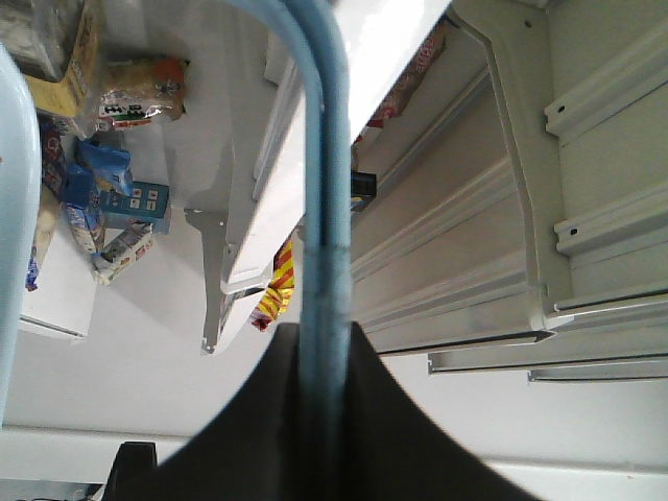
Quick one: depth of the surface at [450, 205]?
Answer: 0.702m
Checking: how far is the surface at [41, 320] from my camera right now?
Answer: 0.836m
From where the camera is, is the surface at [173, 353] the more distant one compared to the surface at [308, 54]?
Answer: yep
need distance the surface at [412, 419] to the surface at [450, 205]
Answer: 0.646m
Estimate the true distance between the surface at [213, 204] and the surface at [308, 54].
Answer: 1.236m
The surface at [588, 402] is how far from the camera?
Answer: 1.598m
